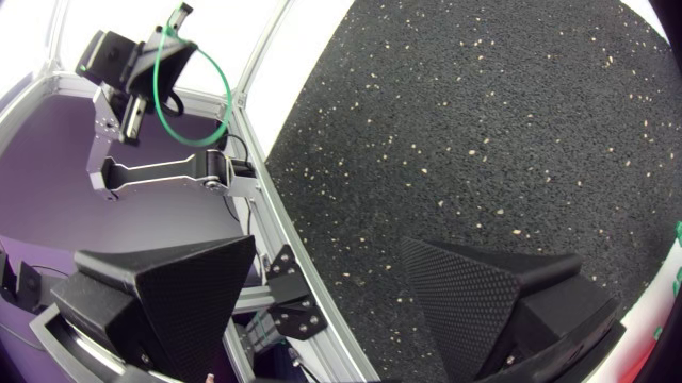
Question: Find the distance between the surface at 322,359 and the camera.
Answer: approximately 31.1 centimeters

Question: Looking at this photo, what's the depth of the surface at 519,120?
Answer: approximately 17.6 centimeters

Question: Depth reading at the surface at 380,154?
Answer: approximately 30.5 centimeters

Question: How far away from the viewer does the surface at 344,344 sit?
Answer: approximately 28.4 centimeters

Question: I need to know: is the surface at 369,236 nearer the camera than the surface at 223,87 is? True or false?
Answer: true

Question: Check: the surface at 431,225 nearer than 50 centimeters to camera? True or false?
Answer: true

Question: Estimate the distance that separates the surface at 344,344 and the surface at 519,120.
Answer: approximately 34.9 centimeters

